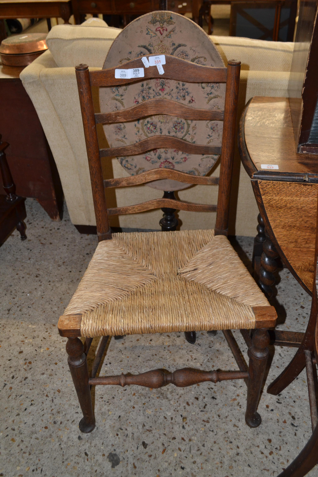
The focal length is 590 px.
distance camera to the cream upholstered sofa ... 2.13 m.
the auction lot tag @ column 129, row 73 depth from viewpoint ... 1.59 m.
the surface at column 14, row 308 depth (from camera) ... 2.09 m.
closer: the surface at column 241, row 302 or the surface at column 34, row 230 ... The surface at column 241, row 302.
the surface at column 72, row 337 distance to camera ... 1.47 m.
